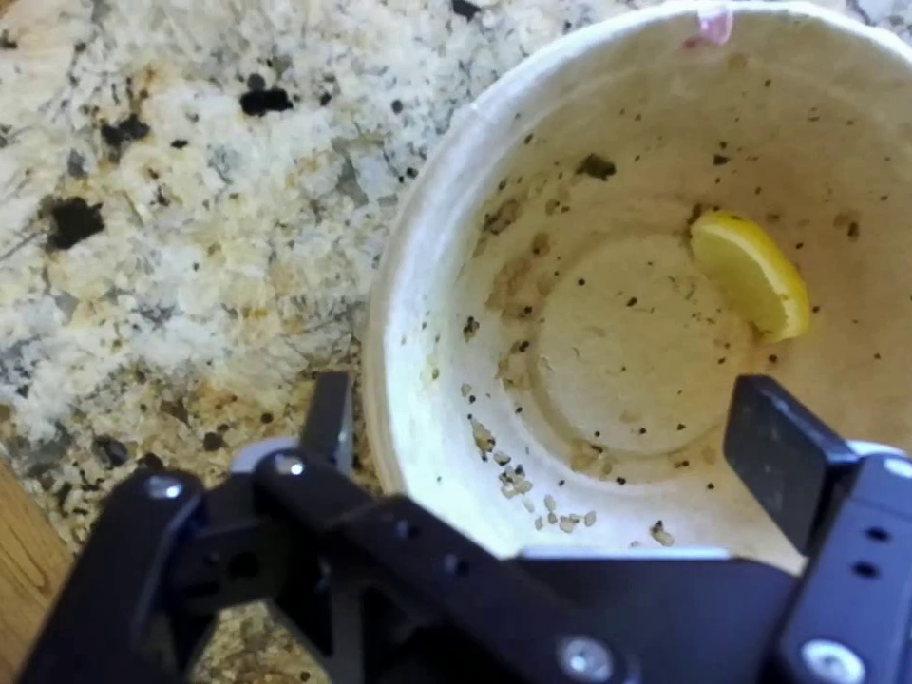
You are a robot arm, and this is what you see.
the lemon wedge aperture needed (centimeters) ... 2.5
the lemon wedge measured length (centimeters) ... 5.5
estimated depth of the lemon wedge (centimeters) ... 24.2
